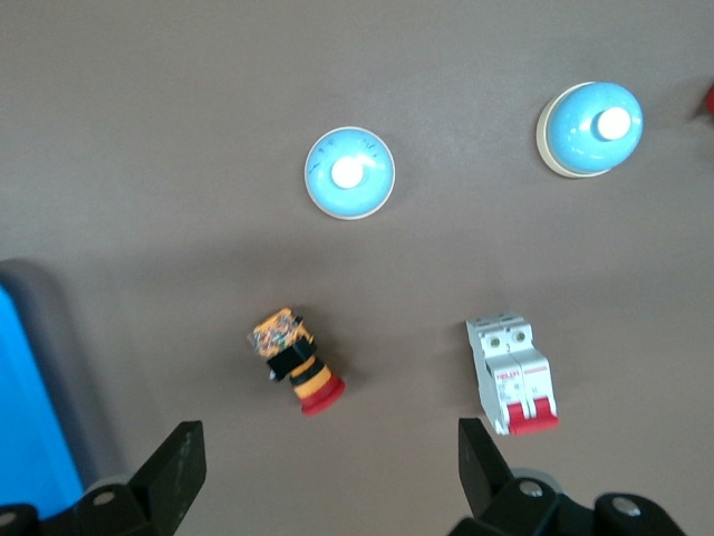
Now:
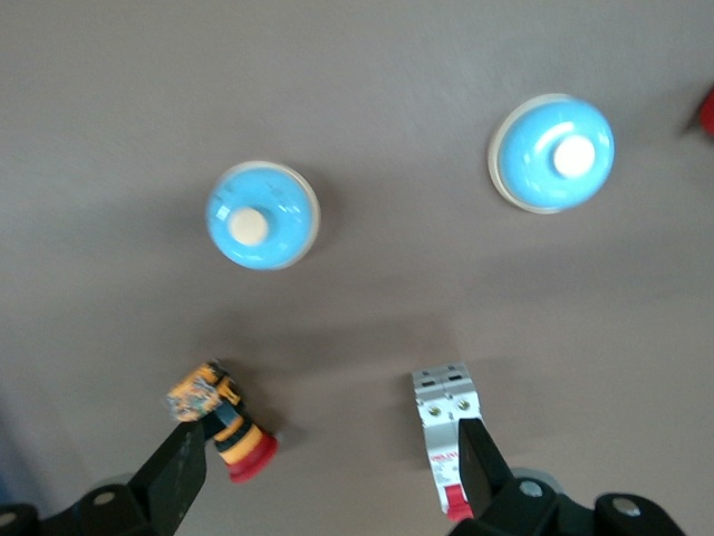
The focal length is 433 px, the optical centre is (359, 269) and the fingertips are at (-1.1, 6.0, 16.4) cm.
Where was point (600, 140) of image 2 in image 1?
[633, 113]
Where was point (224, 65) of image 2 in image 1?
[323, 48]
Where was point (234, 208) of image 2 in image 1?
[335, 157]
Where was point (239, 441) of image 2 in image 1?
[313, 376]
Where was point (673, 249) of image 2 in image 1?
[687, 214]
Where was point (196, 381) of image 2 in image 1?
[280, 317]
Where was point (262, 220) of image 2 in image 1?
[358, 168]
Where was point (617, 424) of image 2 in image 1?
[644, 373]
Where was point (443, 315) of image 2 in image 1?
[495, 267]
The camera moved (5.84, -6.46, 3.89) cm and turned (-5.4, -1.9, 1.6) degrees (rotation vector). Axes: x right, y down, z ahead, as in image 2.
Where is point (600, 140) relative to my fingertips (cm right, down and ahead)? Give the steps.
In image 1: (633, 113)
Lens distortion: small
Corrected for the turn = (633, 113) rotated by (5.4, 1.9, -1.6) degrees = (660, 53)
Shift in y = 53 - 140 = -87 px
Pixels from centre = 53 - 269 = -216 px
Depth = (focal length * move down - pixels from centre * move ahead) / shift = (433 * (-6.46) - (-216) * 3.89) / (-87) = (-2797.18 - (-840.24)) / (-87) = -1956.94 / (-87) = 22.5 cm
Right of the camera: about 12.7 cm
Down from the camera: about -6.8 cm
Offset = (right, down, depth) - fingertips = (12.7, -6.8, 22.5) - (-1.1, 6.0, 16.4) = (13.8, -12.8, 6.1) cm
Between the fingers? no
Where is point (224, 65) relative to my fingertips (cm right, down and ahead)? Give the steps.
In image 1: (323, 48)
Lens distortion: small
Corrected for the turn = (323, 48) rotated by (5.4, 1.9, -1.6) degrees = (329, -5)
Shift in x = 329 - 224 = 105 px
Pixels from centre = 329 - 359 = -30 px
Depth = (focal length * move right - pixels from centre * move ahead) / shift = (433 * 5.84 - (-30) * 3.89) / 105 = (2528.72 - (-116.7)) / 105 = 2645.42 / 105 = 25.2 cm
Right of the camera = (x - centre x) * depth / focal length = (224 - 359) * 25.2 / 433 = -7.9 cm
Down from the camera = (y - centre y) * depth / focal length = (65 - 269) * 25.2 / 433 = -11.9 cm
Offset = (right, down, depth) - fingertips = (-7.9, -11.9, 25.2) - (-1.1, 6.0, 16.4) = (-6.8, -17.9, 8.8) cm
Between the fingers? no
